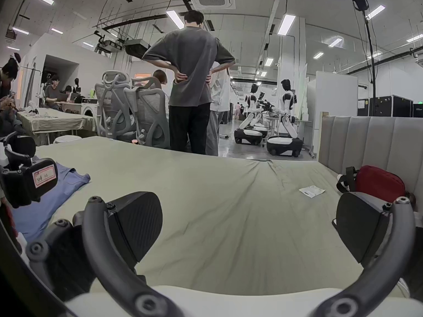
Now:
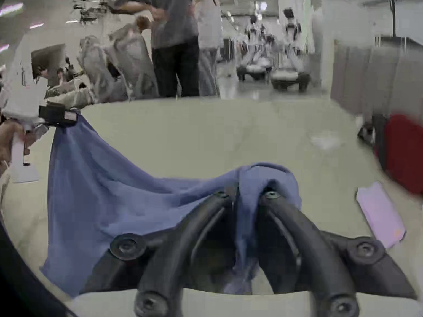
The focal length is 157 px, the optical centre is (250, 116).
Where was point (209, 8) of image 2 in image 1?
[222, 77]
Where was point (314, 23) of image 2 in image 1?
[309, 93]
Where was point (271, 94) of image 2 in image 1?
[266, 157]
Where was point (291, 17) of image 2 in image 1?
[288, 88]
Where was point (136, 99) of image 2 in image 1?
[146, 144]
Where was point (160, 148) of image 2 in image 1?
[181, 188]
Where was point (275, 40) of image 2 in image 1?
[272, 108]
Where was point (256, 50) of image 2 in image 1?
[254, 116]
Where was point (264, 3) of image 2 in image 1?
[264, 71]
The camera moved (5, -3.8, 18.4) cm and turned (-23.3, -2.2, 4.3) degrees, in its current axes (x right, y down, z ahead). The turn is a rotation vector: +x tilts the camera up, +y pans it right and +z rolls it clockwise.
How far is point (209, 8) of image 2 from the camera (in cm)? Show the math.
Match in image 1: (222, 77)
Lens distortion: too large to triangulate
Depth by eye: about 119.9 cm
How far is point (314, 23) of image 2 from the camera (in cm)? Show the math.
Match in image 1: (309, 93)
Lens distortion: too large to triangulate
Depth by eye: about 284.3 cm
